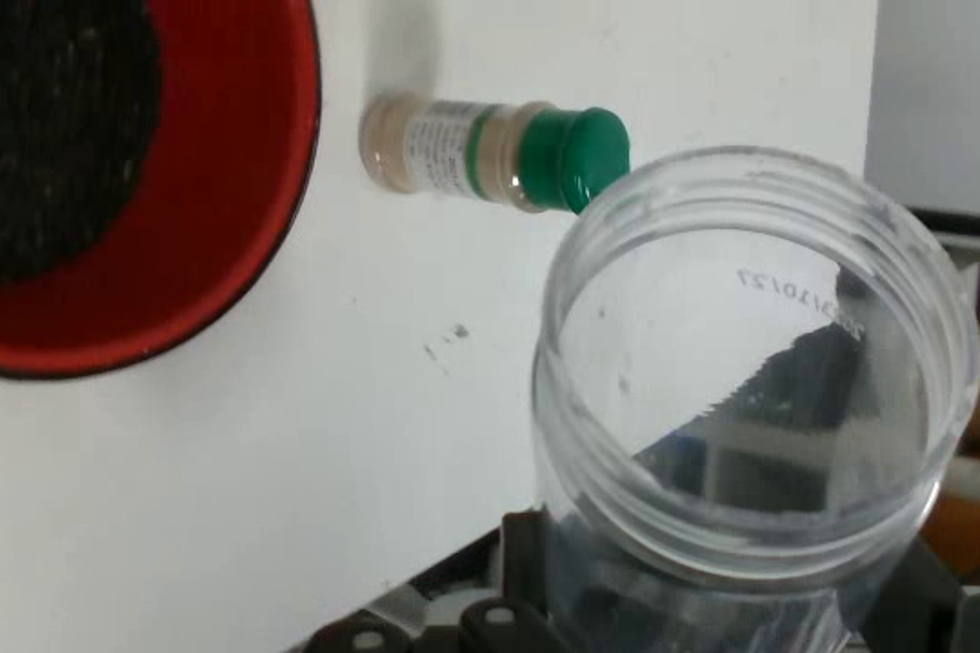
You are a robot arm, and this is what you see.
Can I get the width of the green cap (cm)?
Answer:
3.8
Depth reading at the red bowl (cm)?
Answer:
32.9
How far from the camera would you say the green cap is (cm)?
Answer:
35.9
